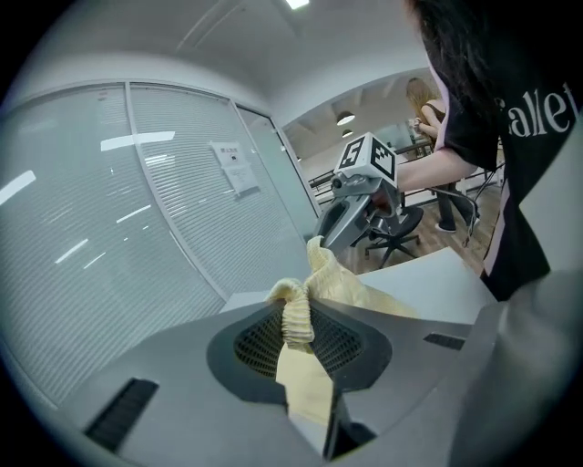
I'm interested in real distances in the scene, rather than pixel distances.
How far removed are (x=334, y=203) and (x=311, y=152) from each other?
14.117 feet

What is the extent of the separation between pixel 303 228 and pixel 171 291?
150.2 centimetres

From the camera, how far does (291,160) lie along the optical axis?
2062mm

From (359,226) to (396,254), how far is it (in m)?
1.54

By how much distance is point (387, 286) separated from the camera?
342 millimetres

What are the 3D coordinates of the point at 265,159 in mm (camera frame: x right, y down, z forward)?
(-300, -837, 1430)

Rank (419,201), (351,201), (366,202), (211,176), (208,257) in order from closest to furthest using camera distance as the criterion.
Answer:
1. (366,202)
2. (351,201)
3. (208,257)
4. (211,176)
5. (419,201)

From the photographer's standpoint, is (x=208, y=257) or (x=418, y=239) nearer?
(x=208, y=257)

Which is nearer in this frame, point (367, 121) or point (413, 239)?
point (413, 239)

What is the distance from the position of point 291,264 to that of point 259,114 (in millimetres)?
2116

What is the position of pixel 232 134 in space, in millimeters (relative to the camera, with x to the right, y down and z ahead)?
(-545, -907, 1047)

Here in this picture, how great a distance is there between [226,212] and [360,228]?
877 mm

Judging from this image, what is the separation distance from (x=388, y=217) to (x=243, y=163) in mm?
1214

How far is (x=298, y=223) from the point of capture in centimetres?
166.9

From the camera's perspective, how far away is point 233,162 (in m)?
1.00

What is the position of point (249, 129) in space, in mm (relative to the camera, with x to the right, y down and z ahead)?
(-477, -1149, 1284)

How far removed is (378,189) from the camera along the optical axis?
0.17 m

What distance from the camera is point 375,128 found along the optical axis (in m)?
3.05

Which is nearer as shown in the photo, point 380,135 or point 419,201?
point 419,201

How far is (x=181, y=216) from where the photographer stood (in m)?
0.61

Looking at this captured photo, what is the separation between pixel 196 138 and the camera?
2.430 ft

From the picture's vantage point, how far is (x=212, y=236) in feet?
2.45

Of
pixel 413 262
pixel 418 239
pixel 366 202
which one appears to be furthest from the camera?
pixel 418 239
